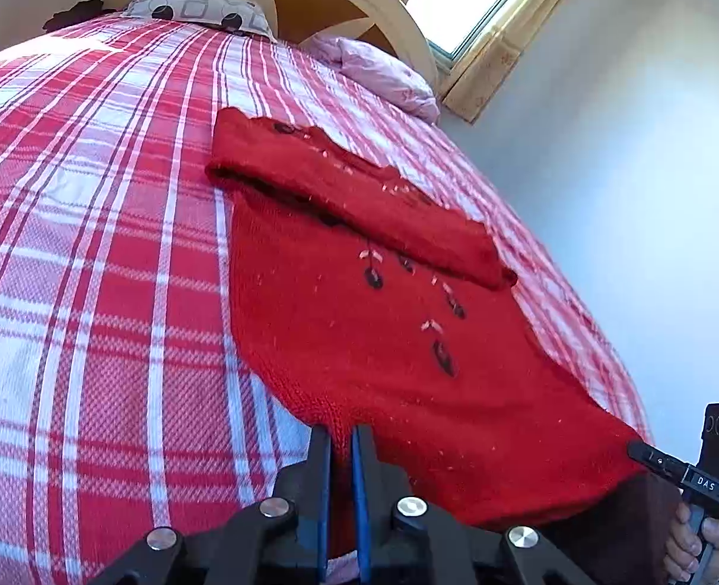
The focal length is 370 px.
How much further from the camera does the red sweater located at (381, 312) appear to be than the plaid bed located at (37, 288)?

13.4 cm.

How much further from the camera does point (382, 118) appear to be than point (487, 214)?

16.1 cm.

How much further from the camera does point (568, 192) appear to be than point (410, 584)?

184.9 cm.

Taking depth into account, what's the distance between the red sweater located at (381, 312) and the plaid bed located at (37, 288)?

23.6 cm.

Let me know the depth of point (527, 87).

196.0 cm.

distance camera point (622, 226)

156.9 cm.

